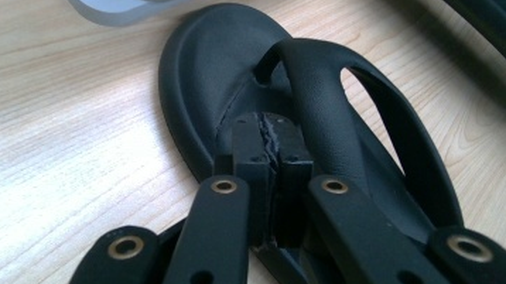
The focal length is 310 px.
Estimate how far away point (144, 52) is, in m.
0.188
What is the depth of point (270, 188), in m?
0.083
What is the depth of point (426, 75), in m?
0.281
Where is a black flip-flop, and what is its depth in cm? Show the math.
Position in the image: (238, 69)
Edge pixels: (160, 75), (439, 156)
Span in pixels = sqrt((439 - 160)**2 + (156 - 75)**2) = 291 px
Actual span ~ 16.5 cm
Distance from the camera = focal length * actual span / span in pixels = 310 * 16.5 / 291 = 17.6 cm
